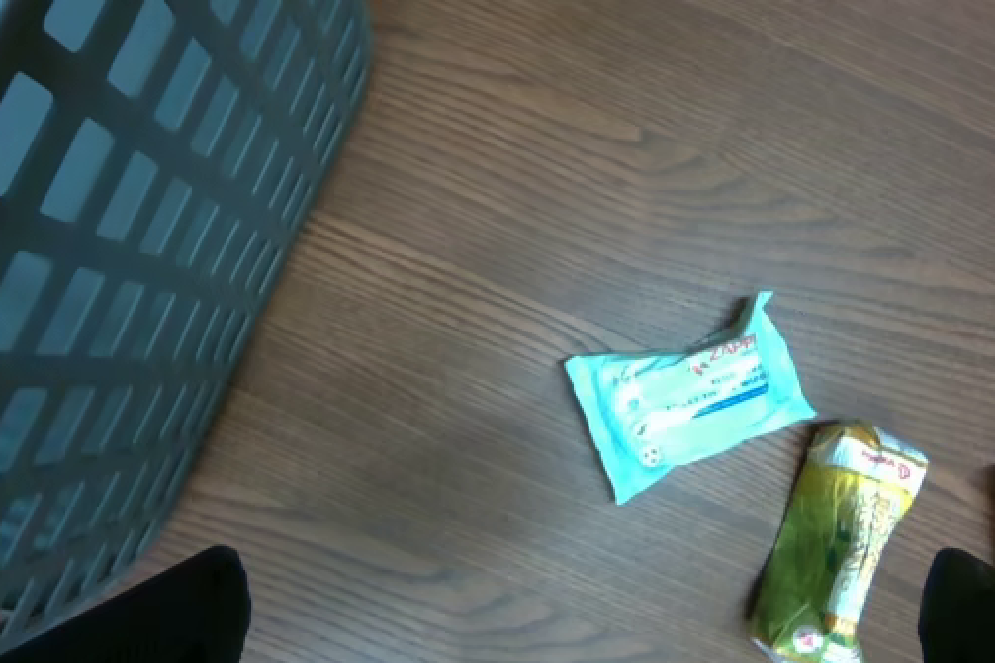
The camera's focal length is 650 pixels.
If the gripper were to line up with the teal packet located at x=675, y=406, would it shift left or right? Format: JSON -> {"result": "right"}
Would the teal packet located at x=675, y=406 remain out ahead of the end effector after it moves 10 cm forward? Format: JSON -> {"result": true}
